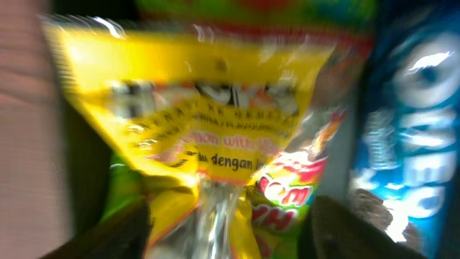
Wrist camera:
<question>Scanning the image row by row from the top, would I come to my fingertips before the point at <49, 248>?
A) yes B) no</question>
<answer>A</answer>
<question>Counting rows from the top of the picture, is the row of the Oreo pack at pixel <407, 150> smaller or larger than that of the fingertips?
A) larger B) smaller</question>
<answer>B</answer>
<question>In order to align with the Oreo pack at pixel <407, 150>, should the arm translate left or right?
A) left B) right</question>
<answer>B</answer>
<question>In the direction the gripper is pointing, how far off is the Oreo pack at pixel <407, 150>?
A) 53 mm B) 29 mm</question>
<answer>B</answer>
